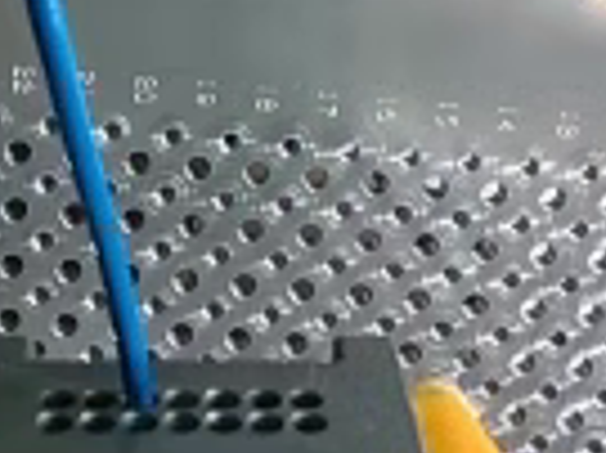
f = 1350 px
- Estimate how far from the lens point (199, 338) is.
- 18.4 inches
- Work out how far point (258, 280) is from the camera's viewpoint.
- 18.2 inches
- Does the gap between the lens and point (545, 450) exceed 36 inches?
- no
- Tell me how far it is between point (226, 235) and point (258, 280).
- 0.8 inches
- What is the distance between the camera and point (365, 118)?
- 17.7 inches
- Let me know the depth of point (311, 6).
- 17.2 inches
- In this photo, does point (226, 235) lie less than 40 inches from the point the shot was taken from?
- yes
